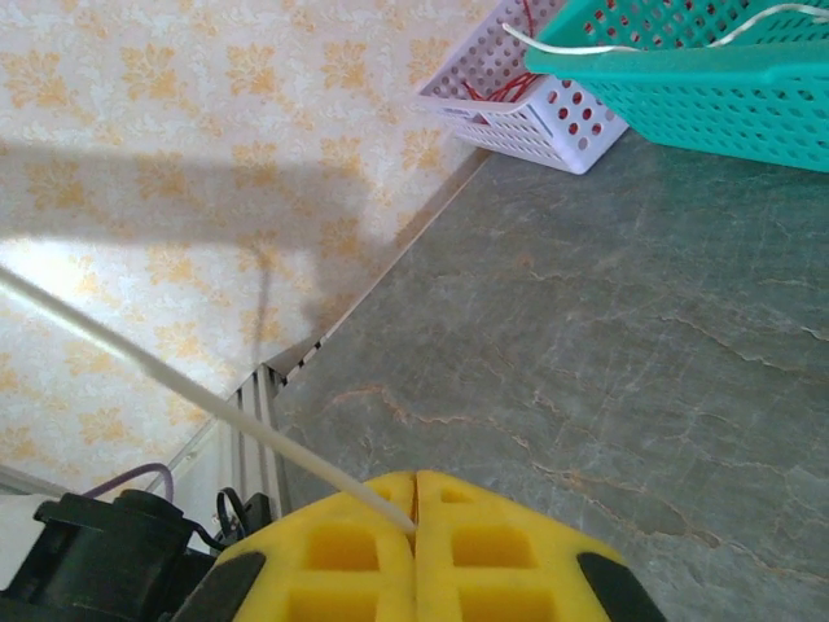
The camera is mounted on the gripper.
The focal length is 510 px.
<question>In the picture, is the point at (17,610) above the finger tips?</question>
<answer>No</answer>
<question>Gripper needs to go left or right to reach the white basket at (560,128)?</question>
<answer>Right</answer>
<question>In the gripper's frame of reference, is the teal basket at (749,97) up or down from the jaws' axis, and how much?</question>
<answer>Up: 2.3 inches</answer>
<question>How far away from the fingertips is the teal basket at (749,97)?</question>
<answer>9.1 inches</answer>
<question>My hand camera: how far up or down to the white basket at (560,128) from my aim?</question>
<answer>Up: 1.1 inches</answer>
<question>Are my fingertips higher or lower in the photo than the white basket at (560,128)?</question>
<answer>Lower</answer>
